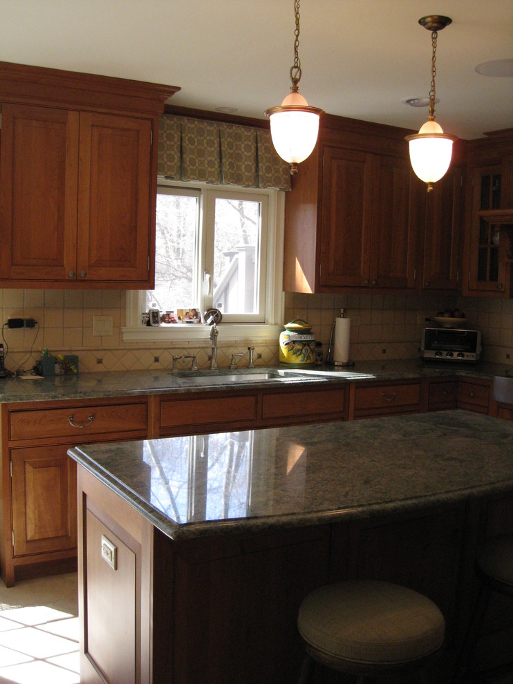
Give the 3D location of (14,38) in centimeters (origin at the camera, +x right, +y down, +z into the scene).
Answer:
(-105, -131, 291)

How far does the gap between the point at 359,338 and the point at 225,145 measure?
1.70 meters

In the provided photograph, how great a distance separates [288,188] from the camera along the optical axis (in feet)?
14.6

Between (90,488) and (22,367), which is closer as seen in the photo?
(90,488)

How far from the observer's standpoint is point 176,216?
4.24 meters

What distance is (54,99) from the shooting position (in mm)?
3404

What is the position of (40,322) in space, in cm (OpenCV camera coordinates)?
(-121, -11, 377)

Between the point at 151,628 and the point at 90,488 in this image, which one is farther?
the point at 90,488

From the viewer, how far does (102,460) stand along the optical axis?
6.70 ft

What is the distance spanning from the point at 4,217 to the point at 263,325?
1.83 m

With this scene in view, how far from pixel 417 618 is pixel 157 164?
3.01 meters

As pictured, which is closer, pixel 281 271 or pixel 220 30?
pixel 220 30

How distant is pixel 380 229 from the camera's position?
14.8 ft

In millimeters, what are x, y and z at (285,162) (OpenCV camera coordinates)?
(187, -1172, 4414)

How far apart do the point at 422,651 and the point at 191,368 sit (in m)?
2.79

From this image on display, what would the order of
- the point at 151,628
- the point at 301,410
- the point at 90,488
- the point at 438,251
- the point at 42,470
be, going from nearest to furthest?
the point at 151,628 → the point at 90,488 → the point at 42,470 → the point at 301,410 → the point at 438,251

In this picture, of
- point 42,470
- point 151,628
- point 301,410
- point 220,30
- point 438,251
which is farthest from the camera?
point 438,251

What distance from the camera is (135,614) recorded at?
5.81 feet

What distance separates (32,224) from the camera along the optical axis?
11.2ft

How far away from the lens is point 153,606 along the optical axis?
65.0 inches

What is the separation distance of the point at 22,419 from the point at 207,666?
5.79ft

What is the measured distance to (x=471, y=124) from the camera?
168 inches

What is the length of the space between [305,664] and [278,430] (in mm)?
973
